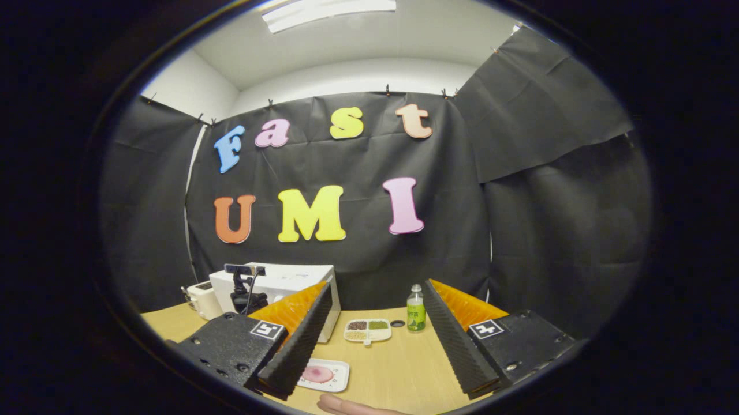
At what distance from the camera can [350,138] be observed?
3.083 feet

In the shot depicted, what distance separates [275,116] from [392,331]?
1.401 m

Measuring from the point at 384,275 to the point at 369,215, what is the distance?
1.072 feet

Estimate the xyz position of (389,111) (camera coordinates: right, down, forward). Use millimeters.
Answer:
(117, -682, 965)

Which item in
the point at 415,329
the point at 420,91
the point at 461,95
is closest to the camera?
the point at 415,329

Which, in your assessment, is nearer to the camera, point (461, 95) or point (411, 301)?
point (411, 301)

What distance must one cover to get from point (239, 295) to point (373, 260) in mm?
630

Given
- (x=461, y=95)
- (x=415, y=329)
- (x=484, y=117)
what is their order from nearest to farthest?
1. (x=415, y=329)
2. (x=484, y=117)
3. (x=461, y=95)

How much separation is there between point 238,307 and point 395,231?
0.706m

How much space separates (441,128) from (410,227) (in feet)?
2.230

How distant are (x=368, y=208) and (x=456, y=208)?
45.1cm

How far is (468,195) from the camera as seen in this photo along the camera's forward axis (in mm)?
873

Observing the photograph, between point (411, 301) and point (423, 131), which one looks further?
point (423, 131)

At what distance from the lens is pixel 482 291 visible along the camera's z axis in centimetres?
80.3

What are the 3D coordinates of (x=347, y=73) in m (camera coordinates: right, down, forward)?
(-0.189, -1.305, 1.124)

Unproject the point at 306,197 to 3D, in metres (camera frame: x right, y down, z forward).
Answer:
(-0.316, -0.076, 0.893)

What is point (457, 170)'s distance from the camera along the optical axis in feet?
2.938

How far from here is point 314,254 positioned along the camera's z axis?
84.0 cm

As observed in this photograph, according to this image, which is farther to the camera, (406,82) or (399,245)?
(406,82)

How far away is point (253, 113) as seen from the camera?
923 millimetres

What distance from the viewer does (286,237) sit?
84.9cm

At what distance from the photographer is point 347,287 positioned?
810 millimetres

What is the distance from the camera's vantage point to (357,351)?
0.397m
